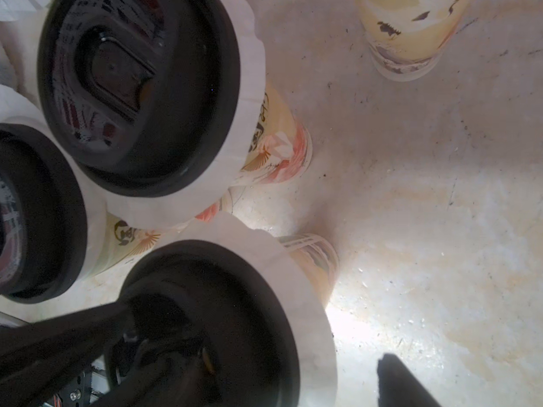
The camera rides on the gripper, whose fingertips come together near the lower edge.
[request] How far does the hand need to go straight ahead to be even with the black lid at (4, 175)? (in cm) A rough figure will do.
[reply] 6 cm
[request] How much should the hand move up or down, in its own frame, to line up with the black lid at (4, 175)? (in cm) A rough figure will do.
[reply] 5 cm up
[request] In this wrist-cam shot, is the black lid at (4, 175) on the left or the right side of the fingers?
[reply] Left
